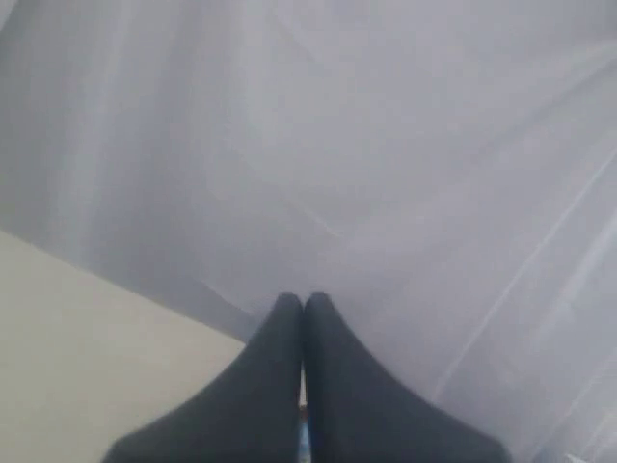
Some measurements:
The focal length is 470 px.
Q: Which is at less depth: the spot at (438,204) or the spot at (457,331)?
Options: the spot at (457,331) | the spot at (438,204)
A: the spot at (438,204)
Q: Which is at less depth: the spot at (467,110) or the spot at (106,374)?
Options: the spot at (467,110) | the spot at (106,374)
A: the spot at (106,374)
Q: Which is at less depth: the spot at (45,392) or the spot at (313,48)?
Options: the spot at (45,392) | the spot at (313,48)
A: the spot at (45,392)
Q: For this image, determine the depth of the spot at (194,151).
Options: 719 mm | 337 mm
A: 719 mm
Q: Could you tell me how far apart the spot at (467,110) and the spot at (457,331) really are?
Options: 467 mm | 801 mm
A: 467 mm
